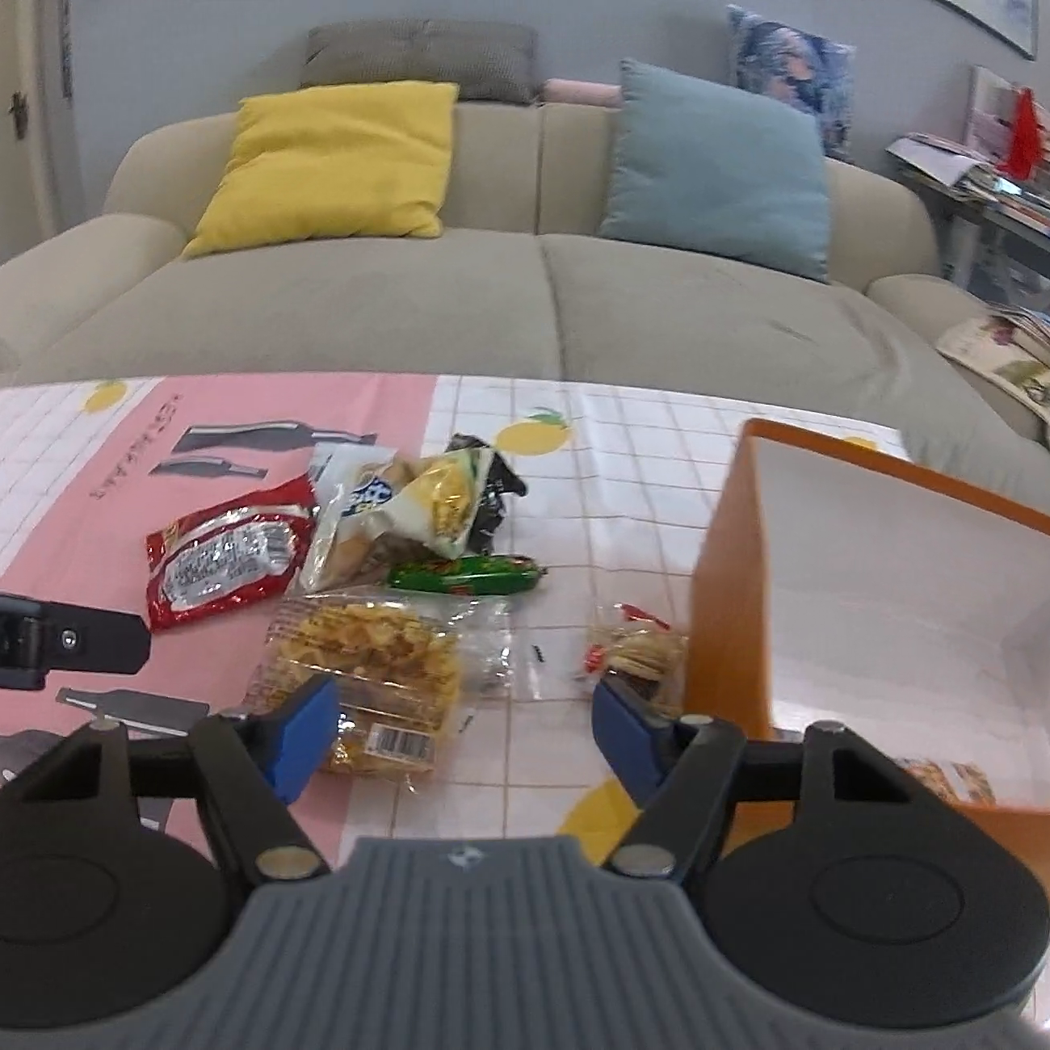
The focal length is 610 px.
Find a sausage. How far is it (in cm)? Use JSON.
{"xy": [468, 574], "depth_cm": 33.4}
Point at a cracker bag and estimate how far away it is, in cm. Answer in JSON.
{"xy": [363, 656], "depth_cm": 26.3}
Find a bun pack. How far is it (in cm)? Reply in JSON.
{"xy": [356, 524], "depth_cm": 32.1}
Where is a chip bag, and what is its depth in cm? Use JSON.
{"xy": [453, 493], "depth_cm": 32.9}
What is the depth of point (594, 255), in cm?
87.6
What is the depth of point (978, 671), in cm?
29.7
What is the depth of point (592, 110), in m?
0.993
